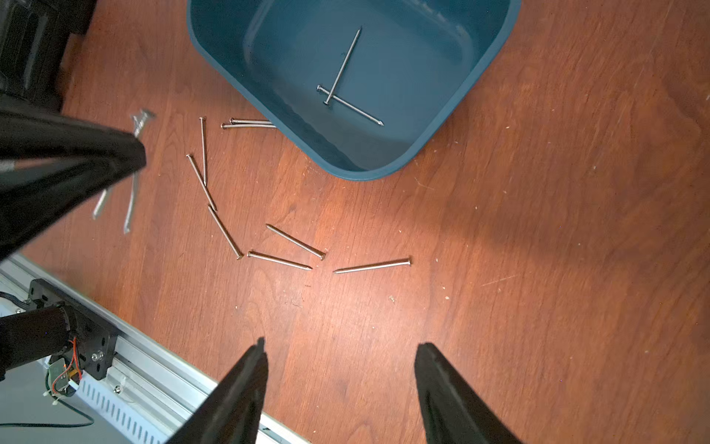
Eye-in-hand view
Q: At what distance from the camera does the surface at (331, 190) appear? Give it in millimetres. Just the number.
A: 243
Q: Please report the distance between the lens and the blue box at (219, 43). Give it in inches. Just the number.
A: 9
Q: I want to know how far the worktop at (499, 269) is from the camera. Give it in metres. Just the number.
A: 0.20
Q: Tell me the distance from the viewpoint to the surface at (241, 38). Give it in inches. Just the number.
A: 10
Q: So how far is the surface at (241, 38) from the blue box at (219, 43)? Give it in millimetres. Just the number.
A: 38
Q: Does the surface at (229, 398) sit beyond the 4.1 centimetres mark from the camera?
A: yes
